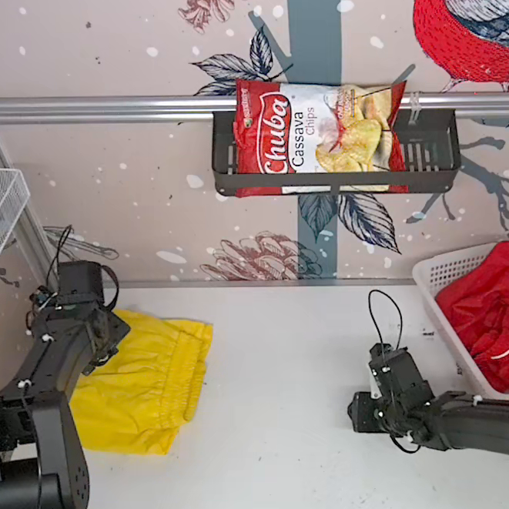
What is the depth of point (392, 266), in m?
1.28
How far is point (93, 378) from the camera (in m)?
1.01
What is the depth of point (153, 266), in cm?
126.4
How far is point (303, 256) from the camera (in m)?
1.26
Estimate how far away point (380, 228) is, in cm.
120.6
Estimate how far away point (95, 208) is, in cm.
113.1
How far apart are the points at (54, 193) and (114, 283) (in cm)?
38.5
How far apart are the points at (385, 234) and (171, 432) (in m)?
0.61
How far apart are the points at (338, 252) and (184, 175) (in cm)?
37.2
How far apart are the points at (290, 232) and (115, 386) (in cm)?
48.5
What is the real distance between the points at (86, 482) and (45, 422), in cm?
9.0
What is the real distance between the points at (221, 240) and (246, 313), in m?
0.18
